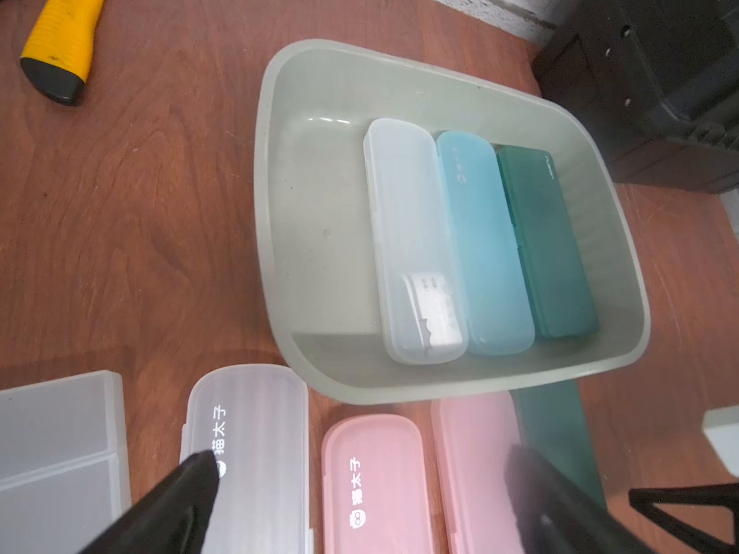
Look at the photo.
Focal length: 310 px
<question>As a diptych made by cutting this image in two, which panel omits the yellow-handled knife at x=56, y=56, left or right?
[A] left
[B] right</question>
<answer>B</answer>
<question>Were the yellow-handled knife at x=56, y=56 exchanged with an item placed at the very middle of the picture, in which direction, left or right, would the yellow-handled knife at x=56, y=56 be carried?
[A] right
[B] left</question>
<answer>A</answer>
